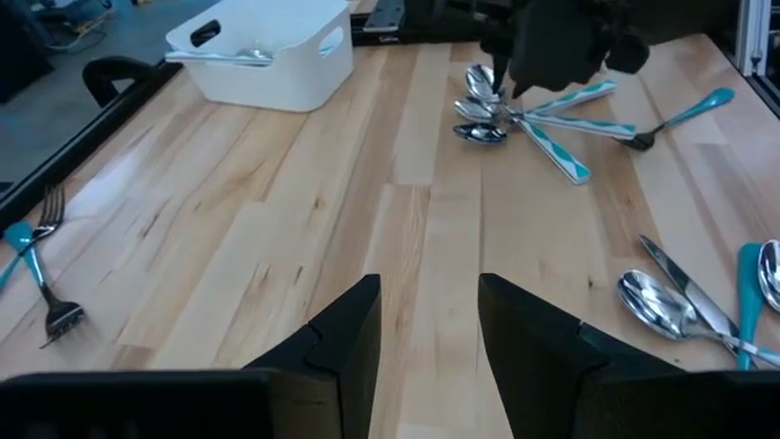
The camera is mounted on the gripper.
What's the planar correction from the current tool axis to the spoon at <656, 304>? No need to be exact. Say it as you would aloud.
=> Right one hundred fifty-six millimetres, down seventy-seven millimetres
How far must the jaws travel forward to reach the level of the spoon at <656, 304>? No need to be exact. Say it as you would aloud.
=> One hundred nineteen millimetres
